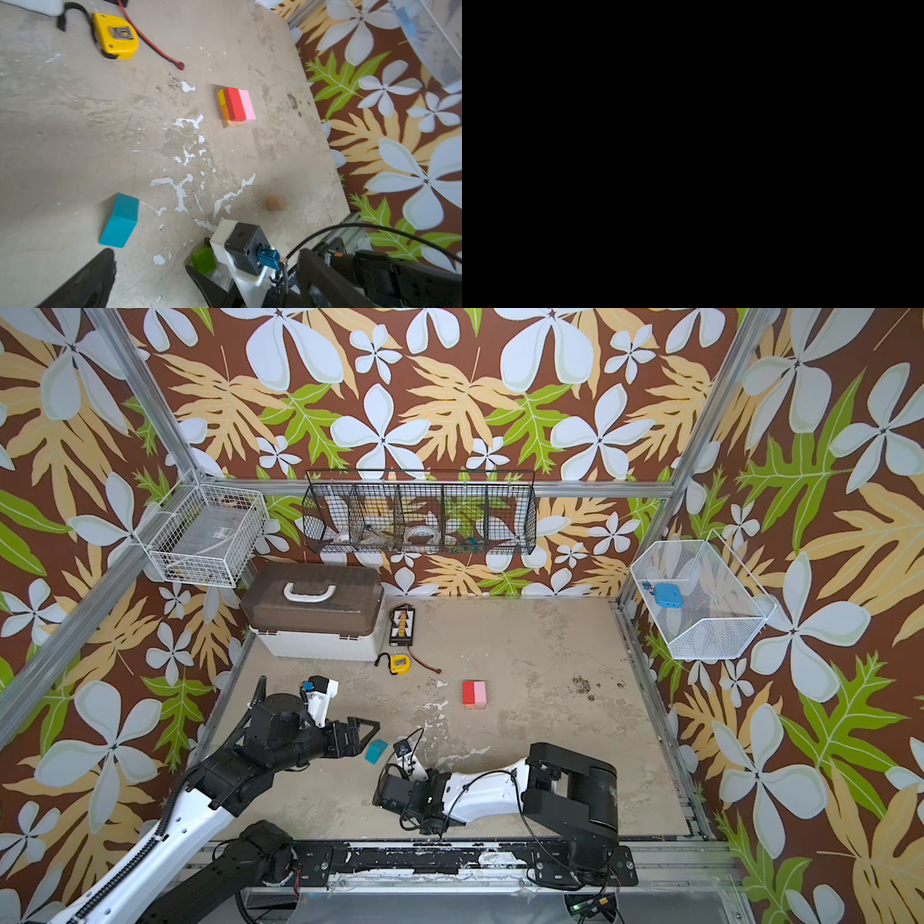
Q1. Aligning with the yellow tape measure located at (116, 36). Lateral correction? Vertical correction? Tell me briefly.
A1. Shift it 0.128 m to the left and 0.111 m up.

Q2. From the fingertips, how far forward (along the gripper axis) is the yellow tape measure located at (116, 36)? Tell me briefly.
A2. 0.254 m or so.

